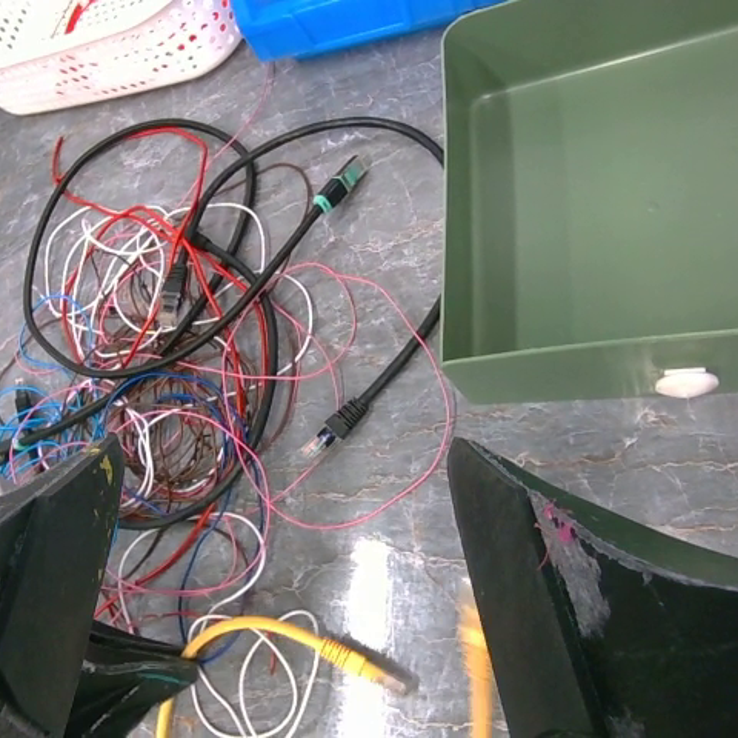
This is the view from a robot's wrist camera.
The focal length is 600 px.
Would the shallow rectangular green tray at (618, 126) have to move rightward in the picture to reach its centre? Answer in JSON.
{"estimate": "no"}
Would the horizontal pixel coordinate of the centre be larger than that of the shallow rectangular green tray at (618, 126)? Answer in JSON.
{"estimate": "no"}
